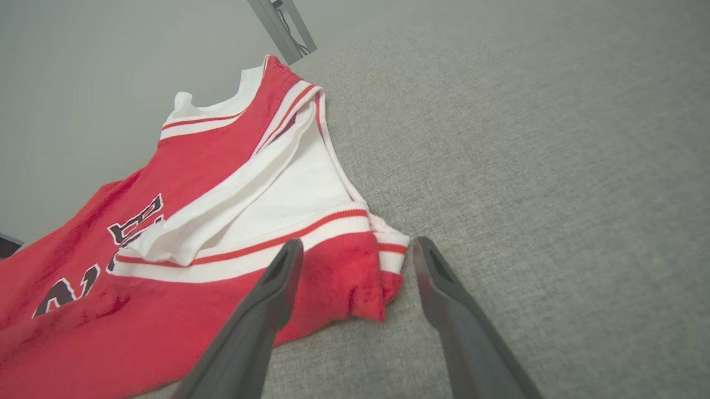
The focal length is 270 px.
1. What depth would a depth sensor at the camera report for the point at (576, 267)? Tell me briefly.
Roughly 8.7 centimeters from the viewpoint.
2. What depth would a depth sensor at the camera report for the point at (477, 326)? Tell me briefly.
Roughly 6.8 centimeters from the viewpoint.
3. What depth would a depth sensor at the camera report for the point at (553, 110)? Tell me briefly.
Roughly 12.2 centimeters from the viewpoint.
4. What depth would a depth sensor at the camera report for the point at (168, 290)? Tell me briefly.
Roughly 14.1 centimeters from the viewpoint.
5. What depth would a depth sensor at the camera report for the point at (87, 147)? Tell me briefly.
Roughly 61.4 centimeters from the viewpoint.
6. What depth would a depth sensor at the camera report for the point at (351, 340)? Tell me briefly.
Roughly 10.5 centimeters from the viewpoint.
